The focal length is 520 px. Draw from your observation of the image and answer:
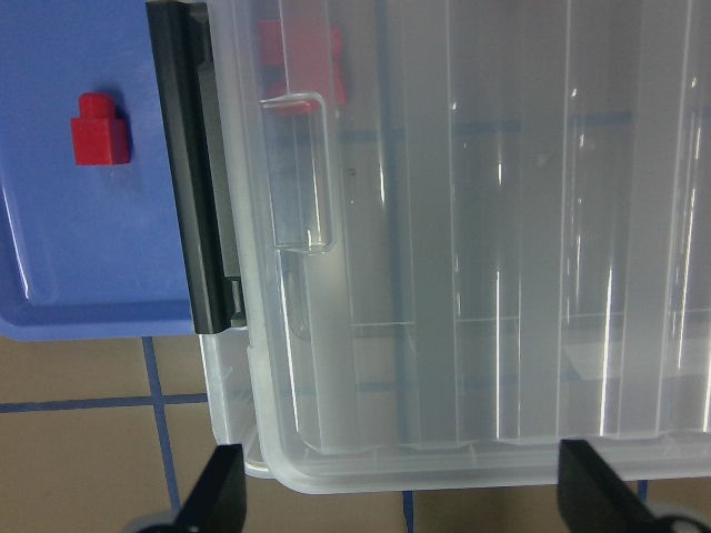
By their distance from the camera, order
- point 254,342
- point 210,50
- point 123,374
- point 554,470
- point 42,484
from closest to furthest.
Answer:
point 210,50 → point 254,342 → point 554,470 → point 123,374 → point 42,484

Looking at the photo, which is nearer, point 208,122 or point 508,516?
point 208,122

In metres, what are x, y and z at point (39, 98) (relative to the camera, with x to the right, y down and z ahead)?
(-0.269, -0.144, 0.433)

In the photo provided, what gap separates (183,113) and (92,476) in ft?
1.417

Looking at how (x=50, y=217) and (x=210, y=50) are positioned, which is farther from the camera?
(x=50, y=217)

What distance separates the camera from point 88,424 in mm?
511

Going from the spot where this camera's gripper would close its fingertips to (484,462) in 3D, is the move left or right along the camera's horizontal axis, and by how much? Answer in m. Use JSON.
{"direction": "right", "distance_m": 0.067}

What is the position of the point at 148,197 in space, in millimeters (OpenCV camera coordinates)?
(-184, -63, 451)

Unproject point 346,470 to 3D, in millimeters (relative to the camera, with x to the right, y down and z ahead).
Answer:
(-8, 126, 322)

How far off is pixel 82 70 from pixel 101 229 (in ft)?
0.439

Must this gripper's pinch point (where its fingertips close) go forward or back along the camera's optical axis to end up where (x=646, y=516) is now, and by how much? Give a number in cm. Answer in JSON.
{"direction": "back", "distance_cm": 4.9}

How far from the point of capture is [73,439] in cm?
51.5

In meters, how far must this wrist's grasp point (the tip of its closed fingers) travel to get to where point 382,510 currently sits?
0.420

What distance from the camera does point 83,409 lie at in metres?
0.506

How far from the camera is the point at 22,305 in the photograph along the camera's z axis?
468mm

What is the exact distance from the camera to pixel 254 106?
276 millimetres

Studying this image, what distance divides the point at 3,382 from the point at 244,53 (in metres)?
0.431

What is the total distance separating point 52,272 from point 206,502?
17.00 inches

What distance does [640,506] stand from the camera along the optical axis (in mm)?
109

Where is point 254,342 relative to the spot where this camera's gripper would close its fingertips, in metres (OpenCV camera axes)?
(-0.072, -0.015, 0.137)

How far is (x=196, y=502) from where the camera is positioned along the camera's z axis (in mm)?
115

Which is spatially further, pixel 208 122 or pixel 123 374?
pixel 123 374

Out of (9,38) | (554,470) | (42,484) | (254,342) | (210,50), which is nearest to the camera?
(210,50)

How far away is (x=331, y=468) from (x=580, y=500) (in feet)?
0.711

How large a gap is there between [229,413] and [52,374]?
27.7 cm

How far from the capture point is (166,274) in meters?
0.467

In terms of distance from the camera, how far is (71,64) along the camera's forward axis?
1.400 ft
